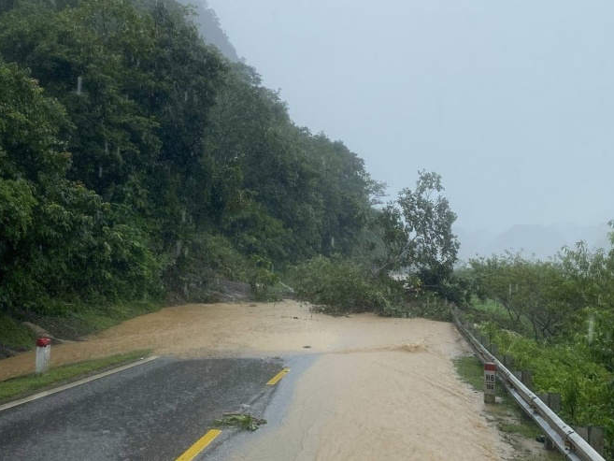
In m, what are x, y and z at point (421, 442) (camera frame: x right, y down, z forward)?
(1.45, 2.67, 7.74)

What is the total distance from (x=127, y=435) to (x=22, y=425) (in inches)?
52.9

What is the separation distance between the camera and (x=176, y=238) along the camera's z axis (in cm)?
3118

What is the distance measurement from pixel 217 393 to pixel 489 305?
37.3 meters

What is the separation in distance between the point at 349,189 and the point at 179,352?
172 ft

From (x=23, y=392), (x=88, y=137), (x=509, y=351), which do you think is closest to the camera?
(x=23, y=392)

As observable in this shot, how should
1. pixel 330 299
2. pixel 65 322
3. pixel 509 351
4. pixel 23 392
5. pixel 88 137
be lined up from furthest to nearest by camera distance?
pixel 330 299 → pixel 88 137 → pixel 65 322 → pixel 509 351 → pixel 23 392

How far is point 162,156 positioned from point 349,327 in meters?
12.9

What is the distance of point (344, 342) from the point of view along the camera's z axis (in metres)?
19.5

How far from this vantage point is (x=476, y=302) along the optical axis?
42.0 m

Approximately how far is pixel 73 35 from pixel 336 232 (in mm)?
37997

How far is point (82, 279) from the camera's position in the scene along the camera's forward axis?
63.9 feet

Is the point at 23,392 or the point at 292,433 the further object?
the point at 23,392

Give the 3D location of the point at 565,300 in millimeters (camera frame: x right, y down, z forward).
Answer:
(9157, 2480, 21808)

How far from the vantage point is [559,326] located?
79.9ft

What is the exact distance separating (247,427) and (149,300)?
67.4ft

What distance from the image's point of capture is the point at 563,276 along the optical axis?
71.4 ft

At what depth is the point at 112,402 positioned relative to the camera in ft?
29.3

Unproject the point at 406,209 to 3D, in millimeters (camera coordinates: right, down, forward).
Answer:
(5270, -1094, 32696)

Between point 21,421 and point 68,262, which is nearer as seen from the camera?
point 21,421

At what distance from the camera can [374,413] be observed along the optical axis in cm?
930

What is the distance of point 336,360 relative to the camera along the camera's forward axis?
1528 cm

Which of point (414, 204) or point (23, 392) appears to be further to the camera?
point (414, 204)
